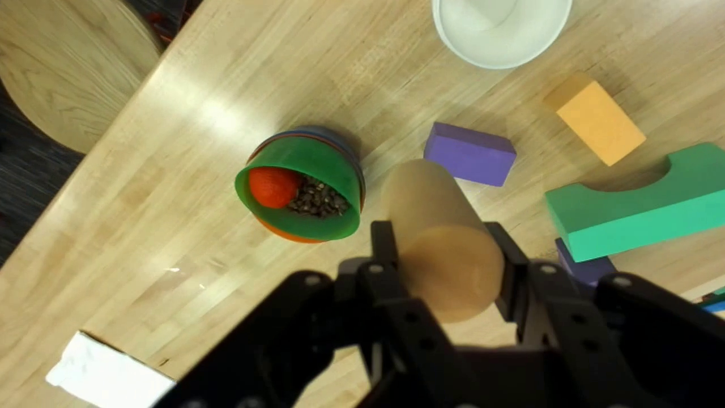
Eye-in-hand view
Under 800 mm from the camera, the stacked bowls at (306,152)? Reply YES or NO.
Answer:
YES.
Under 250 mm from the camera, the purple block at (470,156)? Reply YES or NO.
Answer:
NO.
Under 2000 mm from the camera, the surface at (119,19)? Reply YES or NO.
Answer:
YES.
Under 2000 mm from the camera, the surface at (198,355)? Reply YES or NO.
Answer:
YES.
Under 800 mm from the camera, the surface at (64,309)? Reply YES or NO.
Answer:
YES.
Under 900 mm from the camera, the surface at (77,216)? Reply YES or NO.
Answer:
YES.
